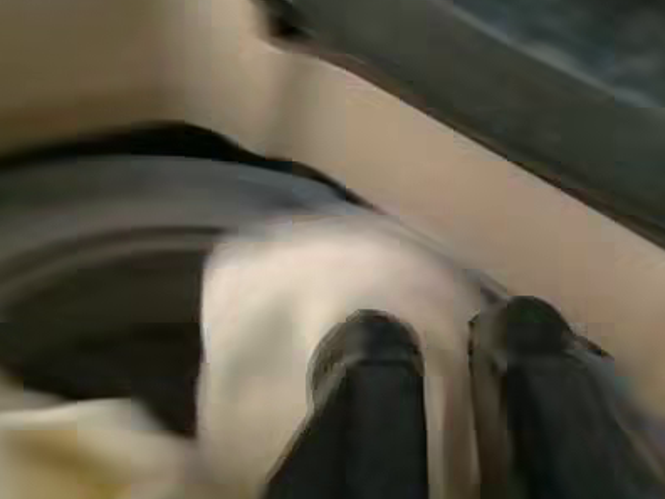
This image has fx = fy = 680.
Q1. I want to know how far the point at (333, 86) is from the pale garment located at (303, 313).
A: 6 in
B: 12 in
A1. B

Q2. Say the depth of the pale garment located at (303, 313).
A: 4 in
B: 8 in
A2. A

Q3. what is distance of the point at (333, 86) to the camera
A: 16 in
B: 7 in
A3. A

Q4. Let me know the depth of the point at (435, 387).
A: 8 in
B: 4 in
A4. B

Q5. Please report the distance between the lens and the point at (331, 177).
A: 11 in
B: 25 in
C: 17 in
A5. C

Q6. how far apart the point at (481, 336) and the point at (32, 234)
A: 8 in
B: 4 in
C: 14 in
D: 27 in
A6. C

